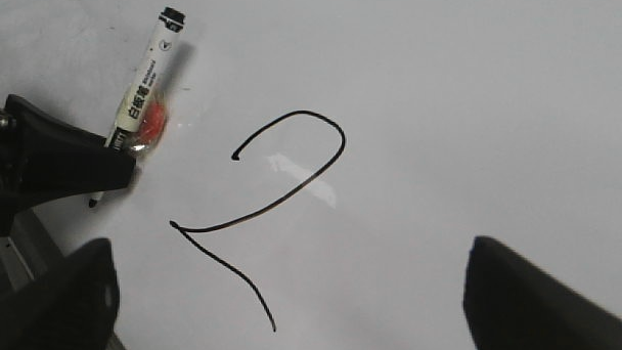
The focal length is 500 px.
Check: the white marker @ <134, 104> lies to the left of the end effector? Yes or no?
Yes.
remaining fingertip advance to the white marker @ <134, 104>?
Approximately 20.3 cm.
